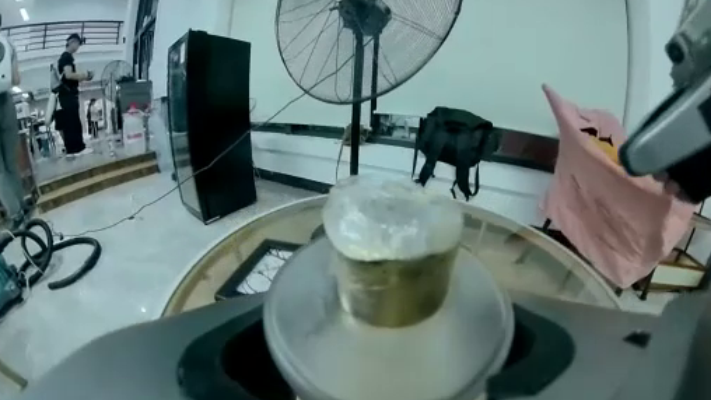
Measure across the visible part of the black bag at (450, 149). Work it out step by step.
Real size ≈ 42.2 cm
Endpoints: (416, 138), (481, 160)
Size in the image = √((481 − 416)² + (160 − 138)²) = 69 px
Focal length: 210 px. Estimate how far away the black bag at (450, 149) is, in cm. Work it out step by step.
Depth = focal length × real size ÷ size in the image = 210 × 42.2 ÷ 69 = 128.4 cm
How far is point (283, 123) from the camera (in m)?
1.903
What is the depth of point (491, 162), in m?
1.388
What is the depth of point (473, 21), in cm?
114.2
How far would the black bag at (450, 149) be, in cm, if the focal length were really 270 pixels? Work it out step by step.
Depth = focal length × real size ÷ size in the image = 270 × 42.2 ÷ 69 = 165.1 cm
